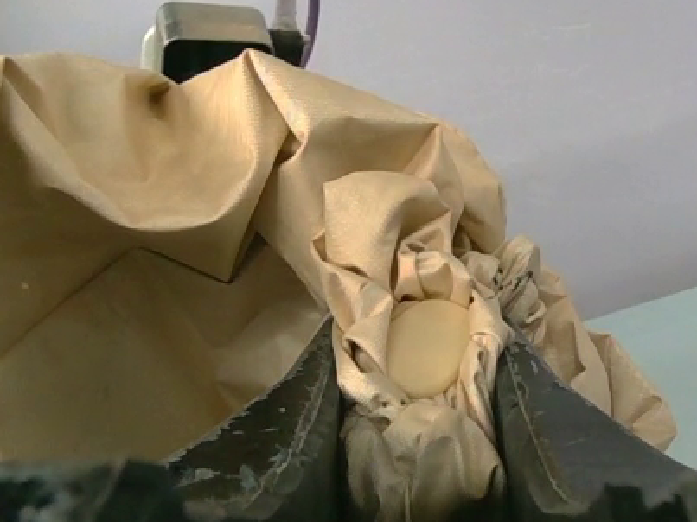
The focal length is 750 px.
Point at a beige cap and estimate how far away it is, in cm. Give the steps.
Location: (428, 348)
Edges: (388, 349), (466, 349)
Size in pixels = 466 − 388 = 78 px
True size ≈ 1.2 cm
Depth = focal length × true size / size in pixels = 750 × 1.2 / 78 = 11.5 cm
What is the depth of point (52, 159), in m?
0.144
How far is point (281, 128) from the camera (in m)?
0.149
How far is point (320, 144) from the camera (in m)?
0.142
